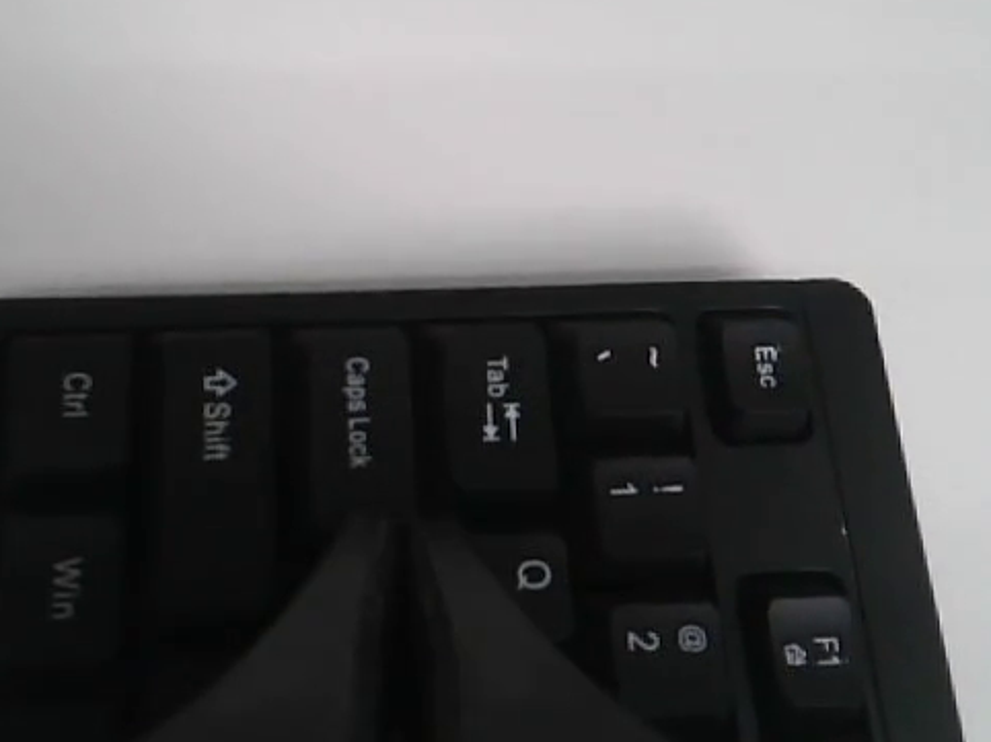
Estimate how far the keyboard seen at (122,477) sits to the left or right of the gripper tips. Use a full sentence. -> The left/right displacement of the keyboard relative to the tool tip is 3.6 centimeters to the left.
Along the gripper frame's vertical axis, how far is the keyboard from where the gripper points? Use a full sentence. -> In the end effector's frame, the keyboard's up/down displacement from the approach line is 1.2 centimeters up.
